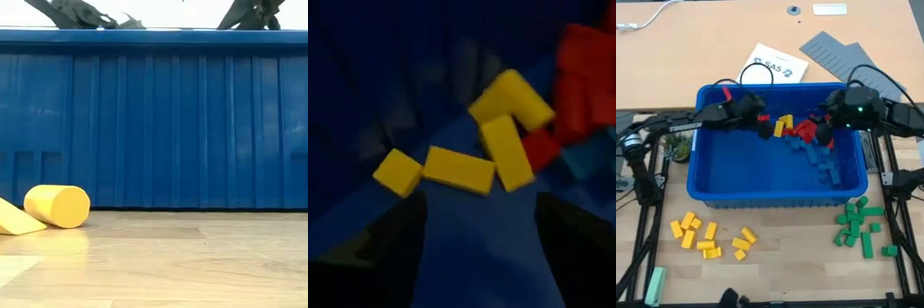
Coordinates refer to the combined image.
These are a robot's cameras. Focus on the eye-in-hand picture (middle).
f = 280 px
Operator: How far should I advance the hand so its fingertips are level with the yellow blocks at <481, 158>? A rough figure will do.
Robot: approx. 15 cm
